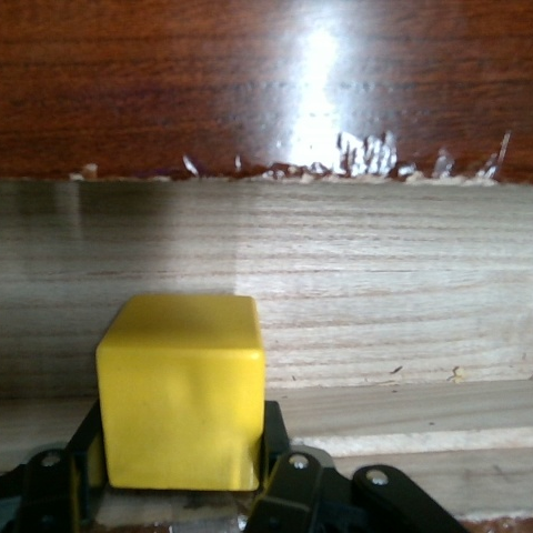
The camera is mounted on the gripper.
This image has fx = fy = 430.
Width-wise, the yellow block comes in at 5.0 centimetres.
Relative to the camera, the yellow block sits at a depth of 12.7 centimetres.
